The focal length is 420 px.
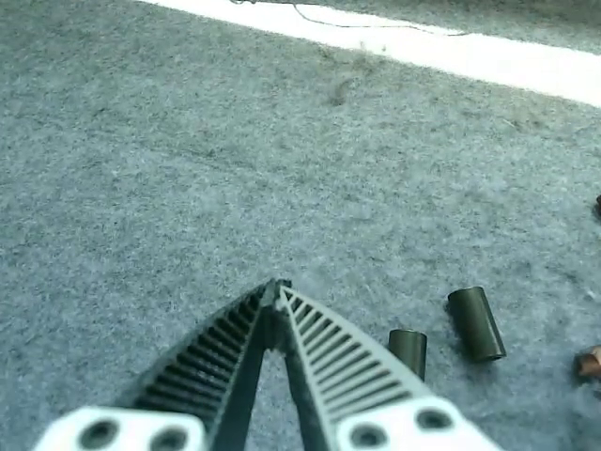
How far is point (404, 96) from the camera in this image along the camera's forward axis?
291 millimetres

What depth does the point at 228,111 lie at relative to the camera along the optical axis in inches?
11.33

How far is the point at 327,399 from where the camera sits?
7.6cm

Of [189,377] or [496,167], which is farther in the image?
[496,167]

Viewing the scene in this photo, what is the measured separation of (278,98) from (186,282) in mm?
142

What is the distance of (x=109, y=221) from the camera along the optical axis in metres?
0.25

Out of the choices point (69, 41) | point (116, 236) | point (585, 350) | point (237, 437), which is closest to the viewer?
point (237, 437)

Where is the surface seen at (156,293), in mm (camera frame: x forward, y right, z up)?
(227, -77, -37)

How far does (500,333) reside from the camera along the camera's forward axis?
8.40 inches

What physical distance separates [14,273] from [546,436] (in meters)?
0.28

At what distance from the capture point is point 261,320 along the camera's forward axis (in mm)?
107

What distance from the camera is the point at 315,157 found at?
0.27 metres

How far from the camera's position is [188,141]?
0.907ft

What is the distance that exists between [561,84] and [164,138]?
0.895ft

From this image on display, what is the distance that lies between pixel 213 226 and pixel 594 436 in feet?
0.70

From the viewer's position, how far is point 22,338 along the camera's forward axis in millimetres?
217

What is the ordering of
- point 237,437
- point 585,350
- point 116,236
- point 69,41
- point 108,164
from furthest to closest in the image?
point 69,41
point 108,164
point 116,236
point 585,350
point 237,437

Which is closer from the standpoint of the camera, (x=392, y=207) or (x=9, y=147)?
(x=392, y=207)

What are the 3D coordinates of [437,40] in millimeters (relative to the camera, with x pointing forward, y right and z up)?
(318, 102, 137)

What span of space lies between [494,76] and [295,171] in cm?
16.0

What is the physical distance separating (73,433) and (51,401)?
0.17 m

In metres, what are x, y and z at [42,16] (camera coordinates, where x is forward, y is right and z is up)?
(0.345, -0.210, 0.169)
